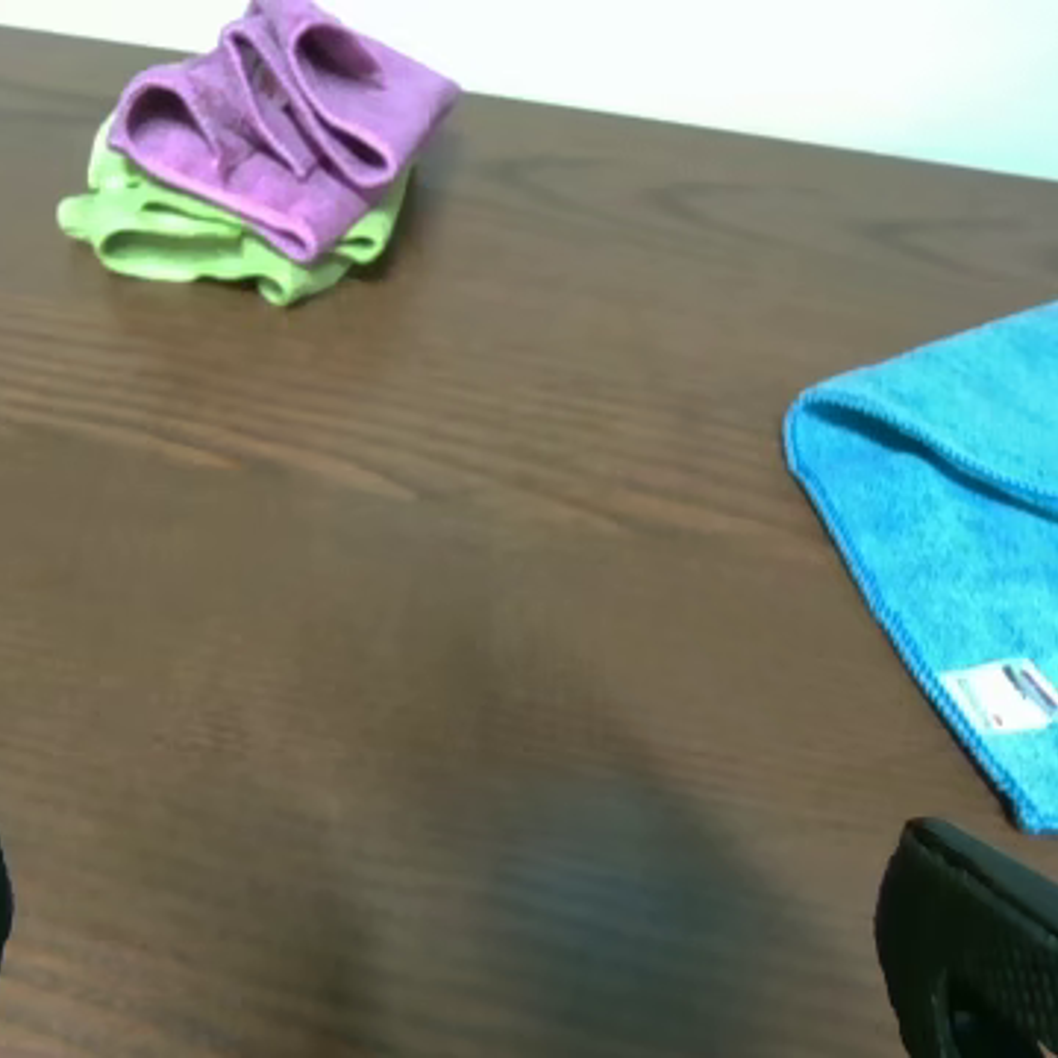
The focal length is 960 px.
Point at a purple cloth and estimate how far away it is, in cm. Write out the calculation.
Pixel: (283, 121)
Edges: (187, 61), (392, 182)
Apparent size = sqrt((392 - 187)^2 + (182 - 61)^2) = 238 px
Real size: about 8.6 cm
Depth = focal length * real size / apparent size = 960 * 8.6 / 238 = 34.7 cm
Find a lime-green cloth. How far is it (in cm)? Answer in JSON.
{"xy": [166, 236], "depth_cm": 37.6}
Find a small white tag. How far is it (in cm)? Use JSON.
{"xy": [1006, 700], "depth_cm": 28.1}
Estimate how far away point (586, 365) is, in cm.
38.3
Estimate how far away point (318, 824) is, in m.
0.238
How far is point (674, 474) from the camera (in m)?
0.342
